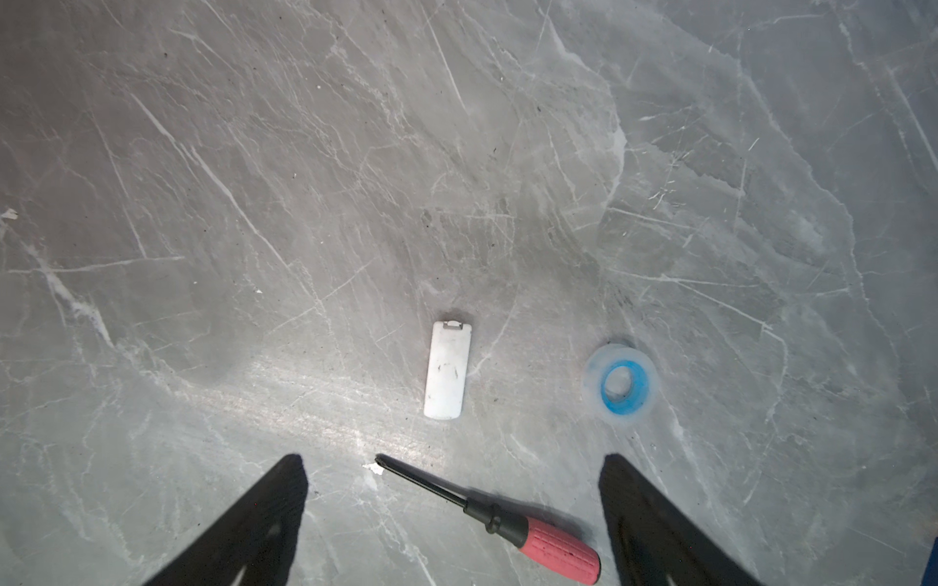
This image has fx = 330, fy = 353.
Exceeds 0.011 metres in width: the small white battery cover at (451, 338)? Yes.
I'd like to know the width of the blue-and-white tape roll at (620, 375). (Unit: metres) The blue-and-white tape roll at (620, 375): about 0.051 metres.
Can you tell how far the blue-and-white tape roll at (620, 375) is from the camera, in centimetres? It's roughly 22.4 centimetres from the lens.
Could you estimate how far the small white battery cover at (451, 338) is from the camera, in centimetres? Maybe 20.8 centimetres.
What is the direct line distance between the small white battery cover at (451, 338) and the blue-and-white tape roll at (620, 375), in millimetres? It's about 119 millimetres.
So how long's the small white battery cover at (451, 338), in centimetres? I'd guess 6.2 centimetres.
